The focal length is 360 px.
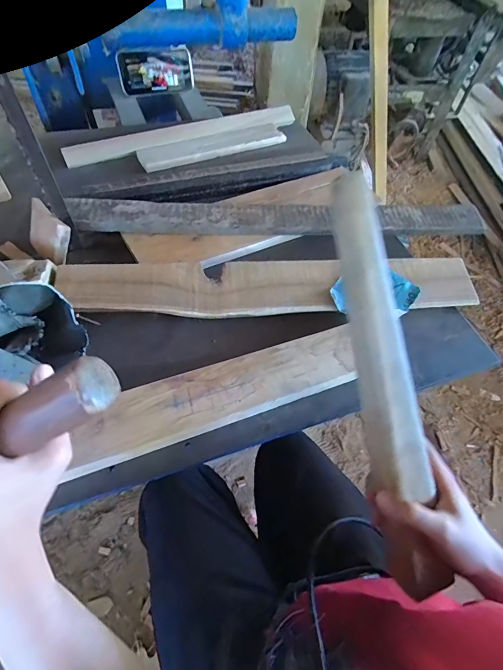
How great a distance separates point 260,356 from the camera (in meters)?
0.38

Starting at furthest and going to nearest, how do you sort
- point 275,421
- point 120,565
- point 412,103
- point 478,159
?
1. point 478,159
2. point 412,103
3. point 120,565
4. point 275,421

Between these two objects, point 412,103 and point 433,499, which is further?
point 412,103

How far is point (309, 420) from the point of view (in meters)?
0.36

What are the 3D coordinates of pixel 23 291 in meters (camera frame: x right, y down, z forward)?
(-0.197, -0.038, 0.307)

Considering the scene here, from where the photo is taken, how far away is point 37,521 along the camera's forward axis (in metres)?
0.21

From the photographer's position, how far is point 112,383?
19.0 centimetres

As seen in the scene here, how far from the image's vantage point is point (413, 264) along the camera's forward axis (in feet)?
1.58

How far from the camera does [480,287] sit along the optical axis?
1.64m

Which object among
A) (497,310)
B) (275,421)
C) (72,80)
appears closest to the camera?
(275,421)

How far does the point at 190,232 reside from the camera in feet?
1.58

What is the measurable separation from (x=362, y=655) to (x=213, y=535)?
0.30 meters

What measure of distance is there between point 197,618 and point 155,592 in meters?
0.08

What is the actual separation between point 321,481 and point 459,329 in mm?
352

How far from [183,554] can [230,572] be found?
2.85 inches

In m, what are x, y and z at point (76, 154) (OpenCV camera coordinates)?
(-0.287, -0.296, 0.582)

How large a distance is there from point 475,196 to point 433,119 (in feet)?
1.62

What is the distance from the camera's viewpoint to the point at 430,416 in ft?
4.01

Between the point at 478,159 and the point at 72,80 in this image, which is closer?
the point at 72,80

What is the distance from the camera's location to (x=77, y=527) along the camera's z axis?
926 mm

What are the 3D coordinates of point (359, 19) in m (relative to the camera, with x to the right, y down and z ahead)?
(0.445, -1.306, 1.470)

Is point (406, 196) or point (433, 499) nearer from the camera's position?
point (433, 499)

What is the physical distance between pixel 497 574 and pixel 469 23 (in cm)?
216.9
